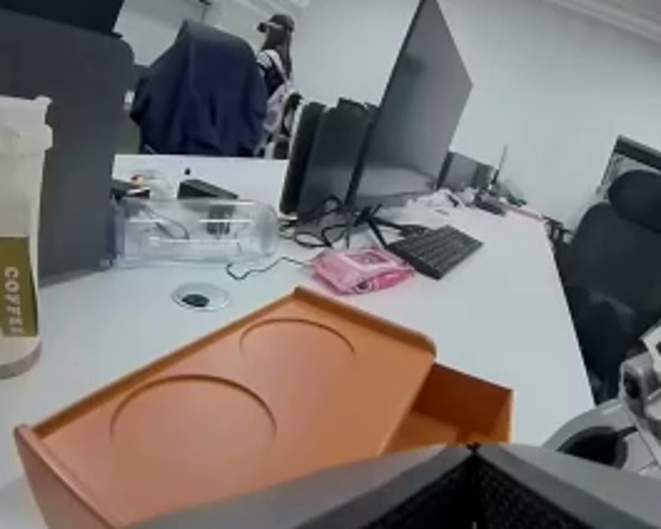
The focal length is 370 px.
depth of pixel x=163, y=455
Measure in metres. 0.178
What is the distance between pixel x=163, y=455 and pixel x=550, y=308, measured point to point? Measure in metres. 0.749
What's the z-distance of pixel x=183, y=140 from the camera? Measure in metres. 1.322
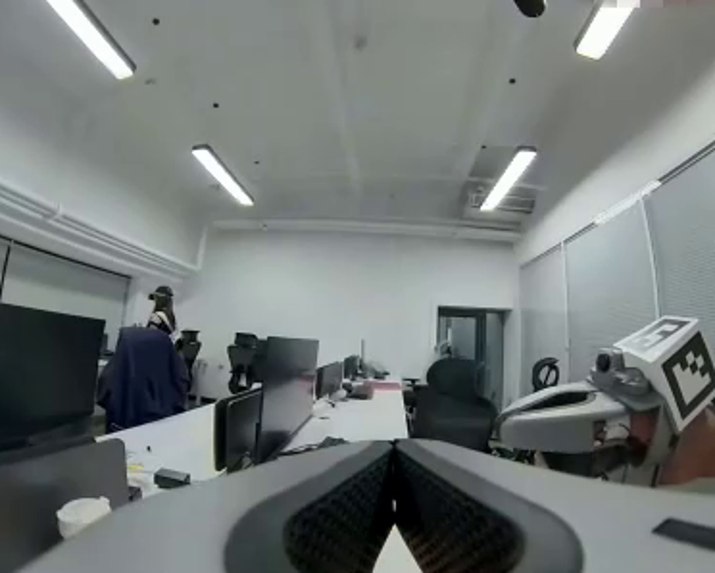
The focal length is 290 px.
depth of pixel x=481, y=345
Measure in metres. 4.364
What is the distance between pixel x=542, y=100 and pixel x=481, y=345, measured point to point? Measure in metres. 3.568
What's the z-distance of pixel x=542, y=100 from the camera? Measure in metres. 2.515
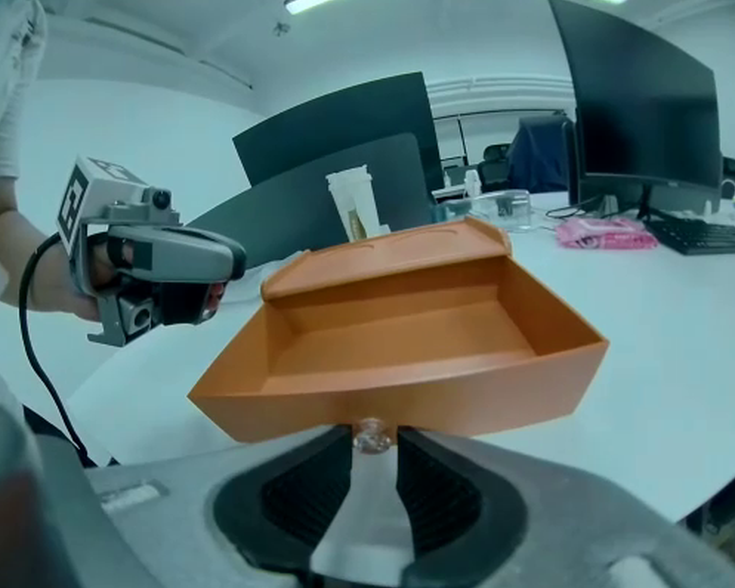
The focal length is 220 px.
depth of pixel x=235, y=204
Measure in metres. 0.595
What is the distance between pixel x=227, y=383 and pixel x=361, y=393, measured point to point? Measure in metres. 0.140
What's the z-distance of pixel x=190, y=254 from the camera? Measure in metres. 0.121
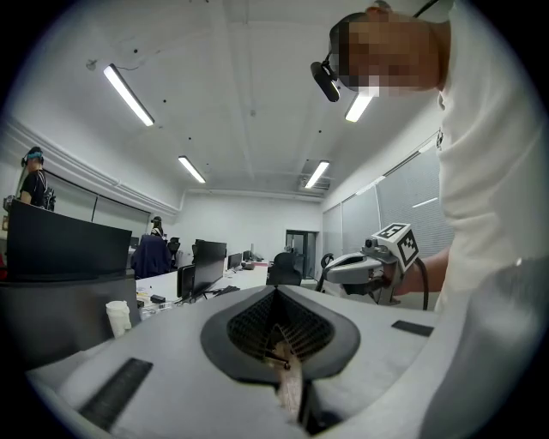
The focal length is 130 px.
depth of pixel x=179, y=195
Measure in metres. 4.213
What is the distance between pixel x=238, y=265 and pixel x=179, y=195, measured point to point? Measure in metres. 3.858
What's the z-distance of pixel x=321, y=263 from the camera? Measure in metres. 1.544
